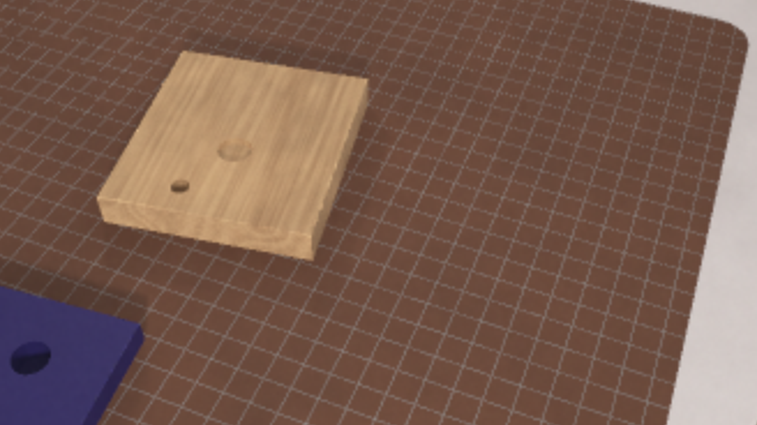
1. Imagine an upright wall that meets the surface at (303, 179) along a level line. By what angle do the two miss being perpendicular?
~0 degrees
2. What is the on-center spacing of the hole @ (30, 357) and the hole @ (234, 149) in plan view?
~11.6 centimeters
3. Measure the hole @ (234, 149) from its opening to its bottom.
~0.3 centimeters
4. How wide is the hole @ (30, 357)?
~1.4 centimeters
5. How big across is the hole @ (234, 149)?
~1.4 centimeters
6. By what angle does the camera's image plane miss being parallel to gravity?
~48 degrees
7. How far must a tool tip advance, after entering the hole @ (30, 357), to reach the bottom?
~0.9 centimeters
